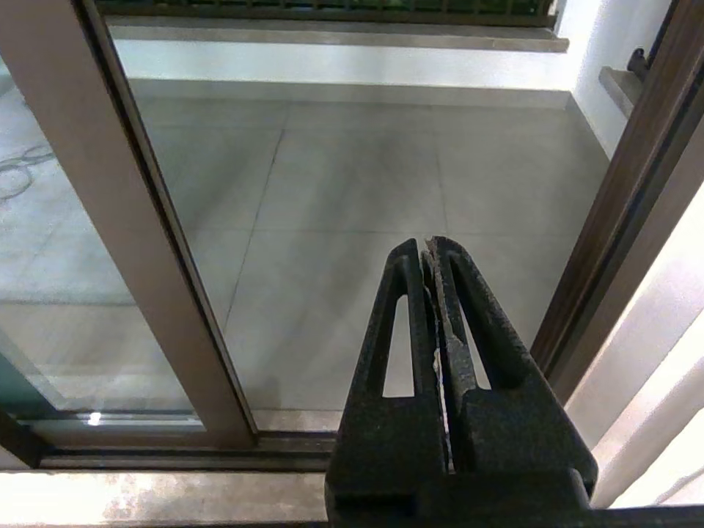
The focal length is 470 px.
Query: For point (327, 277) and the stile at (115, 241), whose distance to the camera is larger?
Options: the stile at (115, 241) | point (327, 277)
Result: point (327, 277)
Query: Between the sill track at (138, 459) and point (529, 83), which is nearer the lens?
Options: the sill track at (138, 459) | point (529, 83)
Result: the sill track at (138, 459)
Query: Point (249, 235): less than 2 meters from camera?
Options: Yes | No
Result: Yes
